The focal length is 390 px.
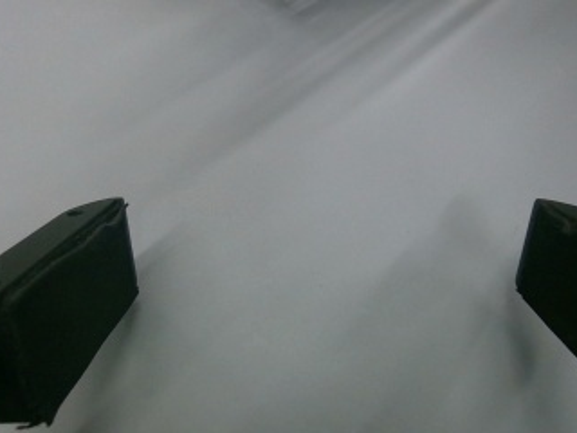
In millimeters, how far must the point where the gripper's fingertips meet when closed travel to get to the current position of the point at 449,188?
38

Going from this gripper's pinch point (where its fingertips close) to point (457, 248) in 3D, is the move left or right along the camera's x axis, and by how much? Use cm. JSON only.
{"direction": "right", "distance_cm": 3.4}

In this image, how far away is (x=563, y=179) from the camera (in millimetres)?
121

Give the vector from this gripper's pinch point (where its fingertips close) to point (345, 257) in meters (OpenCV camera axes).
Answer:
(0.002, 0.009, -0.004)

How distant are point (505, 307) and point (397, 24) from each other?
0.357ft

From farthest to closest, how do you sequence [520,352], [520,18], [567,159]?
[520,18] → [567,159] → [520,352]

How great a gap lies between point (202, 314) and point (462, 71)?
12.1cm

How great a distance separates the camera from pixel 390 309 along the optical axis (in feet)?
0.33

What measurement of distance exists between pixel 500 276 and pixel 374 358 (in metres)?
0.04

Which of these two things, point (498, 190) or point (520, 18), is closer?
point (498, 190)

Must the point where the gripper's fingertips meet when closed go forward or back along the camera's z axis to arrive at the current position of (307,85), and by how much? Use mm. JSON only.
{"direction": "forward", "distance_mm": 21}

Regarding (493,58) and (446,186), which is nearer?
(446,186)

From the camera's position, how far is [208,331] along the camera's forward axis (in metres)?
0.10

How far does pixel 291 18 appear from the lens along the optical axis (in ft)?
0.48

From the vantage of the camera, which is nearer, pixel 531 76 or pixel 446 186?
pixel 446 186

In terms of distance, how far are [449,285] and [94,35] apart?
14.2cm

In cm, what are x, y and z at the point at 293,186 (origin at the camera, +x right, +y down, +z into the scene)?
(0.1, -0.9, 11.5)

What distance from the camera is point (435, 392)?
93mm

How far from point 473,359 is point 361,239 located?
4.2 cm

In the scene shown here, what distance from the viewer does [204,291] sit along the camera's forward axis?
102 millimetres

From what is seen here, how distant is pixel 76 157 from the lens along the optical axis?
0.12 metres

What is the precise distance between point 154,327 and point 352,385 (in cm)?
5.0

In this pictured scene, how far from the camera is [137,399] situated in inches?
3.57

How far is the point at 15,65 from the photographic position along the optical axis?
0.429 ft

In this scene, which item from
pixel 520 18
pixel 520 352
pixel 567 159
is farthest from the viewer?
pixel 520 18

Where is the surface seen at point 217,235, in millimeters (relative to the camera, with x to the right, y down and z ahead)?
(-19, 5, 108)

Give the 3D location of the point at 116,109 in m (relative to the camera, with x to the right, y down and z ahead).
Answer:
(-0.054, -0.034, 0.125)
